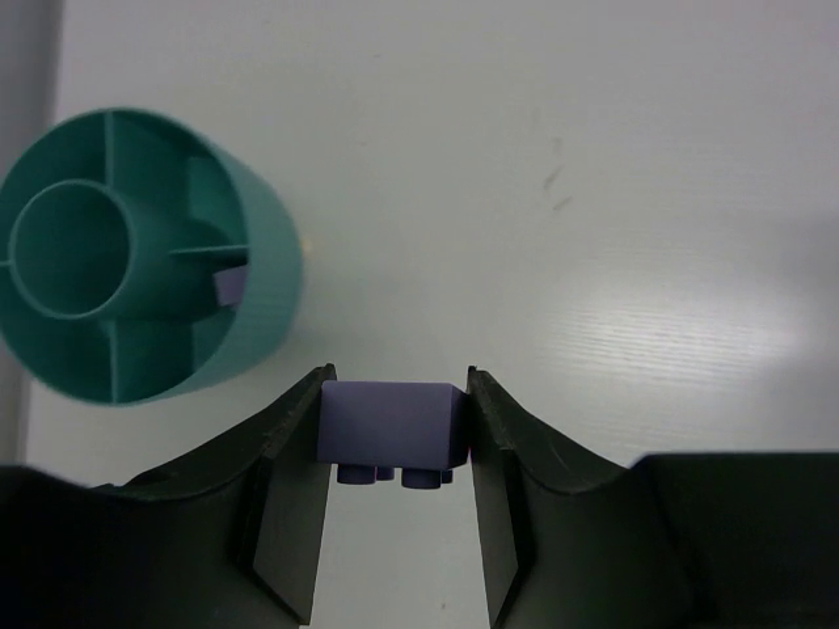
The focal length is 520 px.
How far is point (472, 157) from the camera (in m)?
0.32
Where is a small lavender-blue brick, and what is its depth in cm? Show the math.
Location: (380, 425)
Edges: (392, 467), (394, 383)
Span in the image = √((394 - 392)² + (467 - 383)²) = 84 px
Physical span ≈ 1.8 cm
Distance = focal length · physical span / span in the image = 520 · 1.8 / 84 = 11.1 cm
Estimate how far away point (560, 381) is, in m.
0.31
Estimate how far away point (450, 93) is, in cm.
32.6
